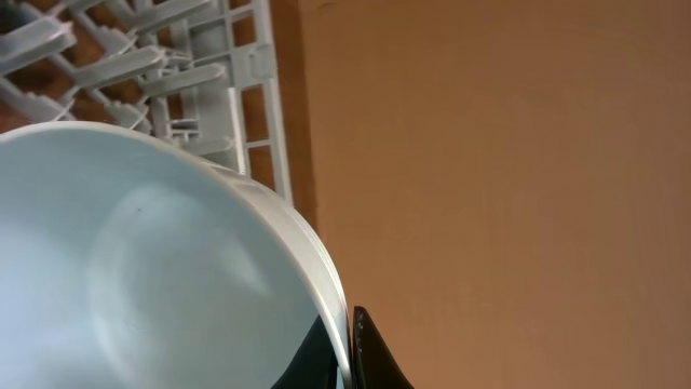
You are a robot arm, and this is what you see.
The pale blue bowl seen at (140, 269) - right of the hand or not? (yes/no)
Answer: no
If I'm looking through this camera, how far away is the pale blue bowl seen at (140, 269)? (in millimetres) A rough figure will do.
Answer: ~120 mm
